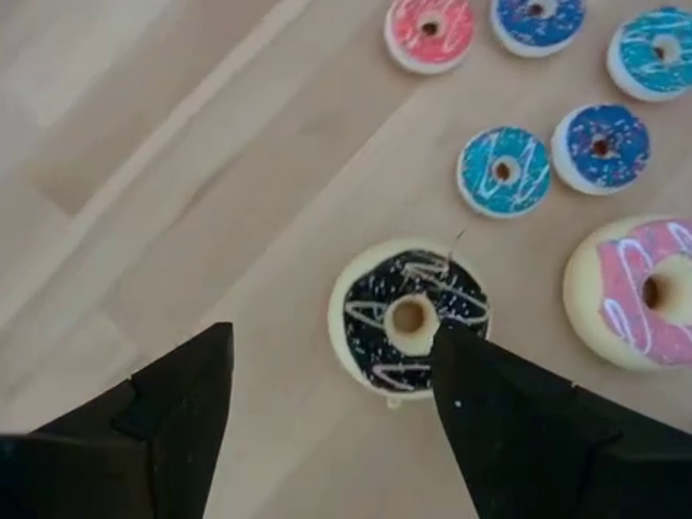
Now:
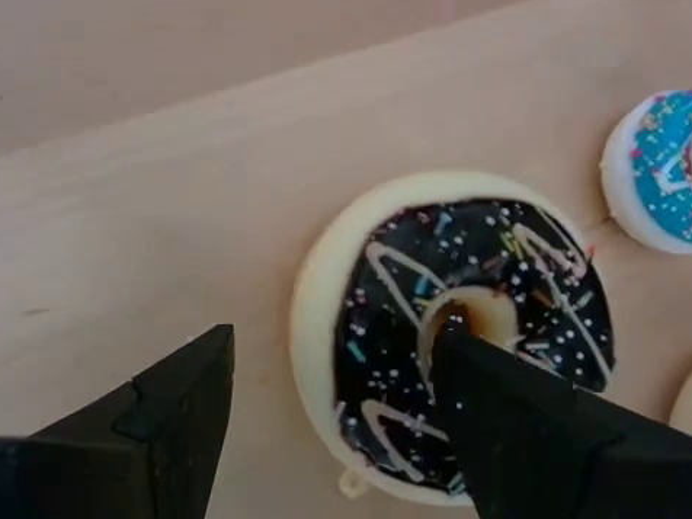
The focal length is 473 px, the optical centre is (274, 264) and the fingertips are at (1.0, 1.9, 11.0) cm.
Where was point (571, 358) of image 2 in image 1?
[460, 308]
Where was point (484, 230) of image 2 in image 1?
[391, 274]
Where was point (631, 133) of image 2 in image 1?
[460, 172]
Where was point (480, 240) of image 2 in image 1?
[392, 279]
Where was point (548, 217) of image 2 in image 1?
[419, 252]
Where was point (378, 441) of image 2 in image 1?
[386, 380]
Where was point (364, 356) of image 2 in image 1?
[364, 351]
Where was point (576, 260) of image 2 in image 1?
[442, 265]
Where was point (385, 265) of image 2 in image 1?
[356, 310]
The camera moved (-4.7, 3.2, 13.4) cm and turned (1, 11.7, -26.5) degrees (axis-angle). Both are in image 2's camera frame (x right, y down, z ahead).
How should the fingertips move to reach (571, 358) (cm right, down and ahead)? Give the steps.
In image 1: (460, 308)
Lens distortion: small
Without the rotation = (460, 308) rotated by (-1, -11.7, 26.5) degrees = (321, 367)
Shift in x = 321 - 571 = -250 px
Pixels from centre = 321 - 274 = 47 px
Depth = (focal length * move right - pixels from centre * move ahead) / shift = (473 * (-4.7) - 47 * 13.4) / (-250) = (-2223.1 - 629.8) / (-250) = -2852.9 / (-250) = 11.4 cm
Right of the camera = (x - centre x) * depth / focal length = (571 - 274) * 11.4 / 473 = 7.2 cm
Down from the camera = (y - centre y) * depth / focal length = (358 - 264) * 11.4 / 473 = 2.3 cm
Offset = (right, down, depth) - fingertips = (7.2, 2.3, 11.4) - (1.0, 1.9, 11.0) = (6.2, 0.4, 0.4) cm
Between the fingers? no
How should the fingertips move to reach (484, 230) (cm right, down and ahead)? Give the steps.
In image 1: (391, 274)
Lens distortion: small
Without the rotation = (391, 274) rotated by (-1, -11.7, 26.5) degrees = (277, 310)
Shift in x = 277 - 484 = -207 px
Pixels from centre = 277 - 274 = 3 px
Depth = (focal length * move right - pixels from centre * move ahead) / shift = (473 * (-4.7) - 3 * 13.4) / (-207) = (-2223.1 - 40.2) / (-207) = -2263.3 / (-207) = 10.9 cm
Right of the camera = (x - centre x) * depth / focal length = (484 - 274) * 10.9 / 473 = 4.8 cm
Down from the camera = (y - centre y) * depth / focal length = (230 - 264) * 10.9 / 473 = -0.8 cm
Offset = (right, down, depth) - fingertips = (4.8, -0.8, 10.9) - (1.0, 1.9, 11.0) = (3.8, -2.7, -0.1) cm
Between the fingers? no
